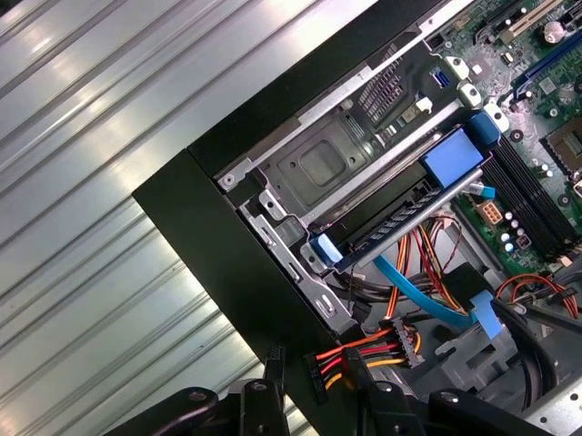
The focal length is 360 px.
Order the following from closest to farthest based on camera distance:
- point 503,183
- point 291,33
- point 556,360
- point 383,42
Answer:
point 383,42
point 556,360
point 503,183
point 291,33

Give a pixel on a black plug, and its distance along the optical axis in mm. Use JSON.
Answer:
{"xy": [319, 371], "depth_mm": 166}

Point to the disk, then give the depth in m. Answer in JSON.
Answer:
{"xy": [392, 215], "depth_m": 0.195}

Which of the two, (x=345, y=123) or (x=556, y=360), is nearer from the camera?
(x=556, y=360)

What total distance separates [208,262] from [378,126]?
8.51 inches

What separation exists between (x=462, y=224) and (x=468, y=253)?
0.095 ft

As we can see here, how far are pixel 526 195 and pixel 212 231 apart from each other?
0.980ft

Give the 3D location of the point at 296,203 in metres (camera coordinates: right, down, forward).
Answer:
(0.005, -0.019, 0.345)

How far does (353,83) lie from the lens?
0.18m

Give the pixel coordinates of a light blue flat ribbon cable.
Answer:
(428,300)

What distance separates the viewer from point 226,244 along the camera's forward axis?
176mm

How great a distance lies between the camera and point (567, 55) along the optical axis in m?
0.33

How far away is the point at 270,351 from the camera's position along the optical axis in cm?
14.4

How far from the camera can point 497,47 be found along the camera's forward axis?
33.1 centimetres

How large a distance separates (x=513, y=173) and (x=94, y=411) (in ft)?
1.52

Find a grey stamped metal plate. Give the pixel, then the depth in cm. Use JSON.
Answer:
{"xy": [319, 168], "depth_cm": 34.6}

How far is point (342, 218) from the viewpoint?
19.6 cm

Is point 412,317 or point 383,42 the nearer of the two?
point 383,42

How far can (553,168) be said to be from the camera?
0.33 m

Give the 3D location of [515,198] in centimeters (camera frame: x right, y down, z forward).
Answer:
(20.6, -2.2, 32.7)

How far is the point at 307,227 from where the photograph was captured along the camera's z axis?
7.73 inches
